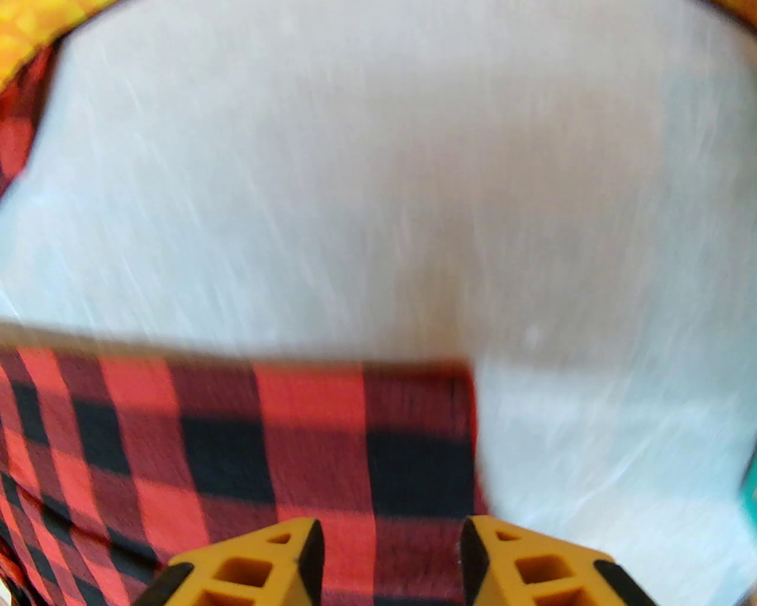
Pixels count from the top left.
Operator: On which side, left or right, of the fingers is the cloth near (132, 464)?
Robot: left
Operator: How far does the TCP still need to travel forward to reach the level of the cloth near (132, 464)? Roughly is fine.
Robot: 4 centimetres
